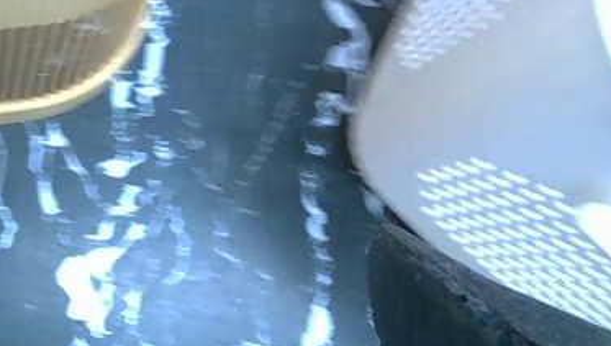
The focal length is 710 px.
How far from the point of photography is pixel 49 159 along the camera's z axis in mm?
340

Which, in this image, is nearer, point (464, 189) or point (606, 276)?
point (606, 276)

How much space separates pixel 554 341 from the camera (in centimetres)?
9.0

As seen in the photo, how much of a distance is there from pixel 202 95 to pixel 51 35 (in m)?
0.117

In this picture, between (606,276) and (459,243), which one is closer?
(606,276)

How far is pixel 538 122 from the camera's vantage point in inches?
11.23

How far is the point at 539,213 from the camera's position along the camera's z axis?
1.051 ft

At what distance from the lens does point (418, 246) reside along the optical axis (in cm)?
13.2

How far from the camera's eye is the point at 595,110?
0.847ft

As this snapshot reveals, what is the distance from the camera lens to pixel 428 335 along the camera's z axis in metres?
0.117

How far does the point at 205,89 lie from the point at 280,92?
4.5cm

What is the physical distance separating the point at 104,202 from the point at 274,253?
95 millimetres

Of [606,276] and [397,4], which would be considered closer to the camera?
[606,276]

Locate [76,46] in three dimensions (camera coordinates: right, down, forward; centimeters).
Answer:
(-10.0, -5.5, 29.7)

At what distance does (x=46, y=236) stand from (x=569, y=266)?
24.0 centimetres

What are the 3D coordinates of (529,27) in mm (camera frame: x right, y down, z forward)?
(83, -56, 284)

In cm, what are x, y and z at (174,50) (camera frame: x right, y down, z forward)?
(-7.2, -6.7, 38.0)

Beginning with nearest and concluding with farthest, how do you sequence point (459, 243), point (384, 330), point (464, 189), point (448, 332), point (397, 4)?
1. point (448, 332)
2. point (384, 330)
3. point (464, 189)
4. point (459, 243)
5. point (397, 4)

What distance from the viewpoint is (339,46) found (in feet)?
1.400

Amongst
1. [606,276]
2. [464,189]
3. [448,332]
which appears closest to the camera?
[448,332]

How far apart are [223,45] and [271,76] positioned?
0.032 m

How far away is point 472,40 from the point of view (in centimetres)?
32.3

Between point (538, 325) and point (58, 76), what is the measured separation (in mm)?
267
